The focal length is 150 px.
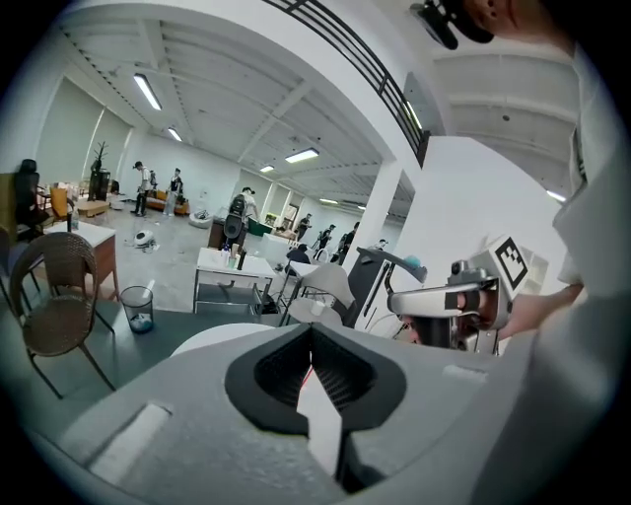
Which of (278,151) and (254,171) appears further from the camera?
(254,171)

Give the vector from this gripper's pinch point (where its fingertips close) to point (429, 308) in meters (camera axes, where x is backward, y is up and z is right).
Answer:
(-0.021, -0.009, 0.118)

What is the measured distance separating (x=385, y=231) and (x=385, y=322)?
15.202 ft

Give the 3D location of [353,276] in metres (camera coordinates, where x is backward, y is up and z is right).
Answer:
(-1.518, -0.268, 0.427)

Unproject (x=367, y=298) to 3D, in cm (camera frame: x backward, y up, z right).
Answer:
(-134.3, -45.4, 52.2)

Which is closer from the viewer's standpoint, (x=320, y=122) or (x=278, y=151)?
(x=320, y=122)

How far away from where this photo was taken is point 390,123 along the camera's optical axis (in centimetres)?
152.0

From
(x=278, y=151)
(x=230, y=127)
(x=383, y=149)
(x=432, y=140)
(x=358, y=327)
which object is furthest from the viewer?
(x=278, y=151)

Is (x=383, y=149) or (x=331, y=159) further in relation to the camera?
(x=331, y=159)

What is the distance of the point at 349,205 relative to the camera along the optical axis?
5.010m

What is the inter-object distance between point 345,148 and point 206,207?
5.055 meters

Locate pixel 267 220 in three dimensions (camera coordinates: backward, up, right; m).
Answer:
(-5.331, 1.151, -1.687)

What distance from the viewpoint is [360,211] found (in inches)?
193.50

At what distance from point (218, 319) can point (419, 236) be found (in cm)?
311.0

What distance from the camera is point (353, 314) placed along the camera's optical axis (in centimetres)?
104.8

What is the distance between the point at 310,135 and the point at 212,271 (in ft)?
9.532

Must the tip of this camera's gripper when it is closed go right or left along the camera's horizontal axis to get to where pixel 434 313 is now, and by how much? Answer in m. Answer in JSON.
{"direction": "right", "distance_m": 0.123}

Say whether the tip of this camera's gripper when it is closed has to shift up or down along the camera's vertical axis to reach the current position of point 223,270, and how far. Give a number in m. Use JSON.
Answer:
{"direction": "down", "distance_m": 0.108}

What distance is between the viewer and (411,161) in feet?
6.722

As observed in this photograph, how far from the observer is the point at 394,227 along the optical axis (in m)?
4.843

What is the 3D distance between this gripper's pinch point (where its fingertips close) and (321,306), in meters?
1.026

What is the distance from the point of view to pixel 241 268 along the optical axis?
4.017 feet

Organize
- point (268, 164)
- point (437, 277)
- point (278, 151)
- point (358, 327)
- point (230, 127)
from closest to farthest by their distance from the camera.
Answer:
point (358, 327)
point (437, 277)
point (230, 127)
point (278, 151)
point (268, 164)

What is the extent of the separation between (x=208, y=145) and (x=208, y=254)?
5353mm

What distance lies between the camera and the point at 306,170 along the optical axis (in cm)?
445.5

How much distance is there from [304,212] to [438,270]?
4621mm

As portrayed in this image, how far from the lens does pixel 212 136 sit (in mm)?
3345
